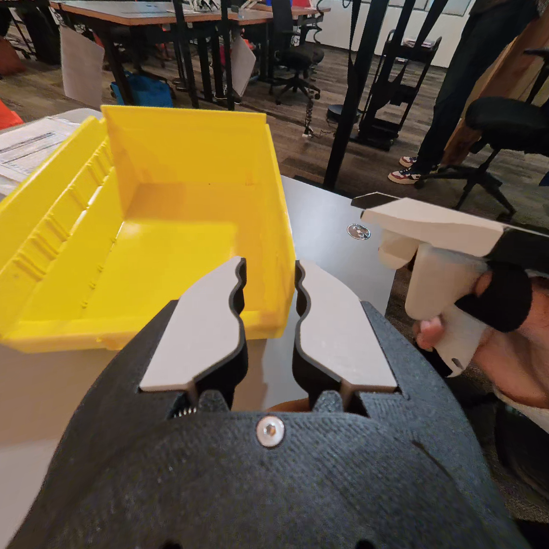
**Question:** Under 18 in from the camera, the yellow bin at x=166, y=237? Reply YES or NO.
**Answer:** YES

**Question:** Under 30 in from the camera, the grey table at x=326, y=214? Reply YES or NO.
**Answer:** YES

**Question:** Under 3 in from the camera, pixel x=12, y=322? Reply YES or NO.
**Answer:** NO

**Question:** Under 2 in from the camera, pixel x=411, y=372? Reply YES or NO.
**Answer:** NO

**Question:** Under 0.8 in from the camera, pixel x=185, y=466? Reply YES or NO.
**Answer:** NO

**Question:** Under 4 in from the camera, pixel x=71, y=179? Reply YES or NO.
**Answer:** NO

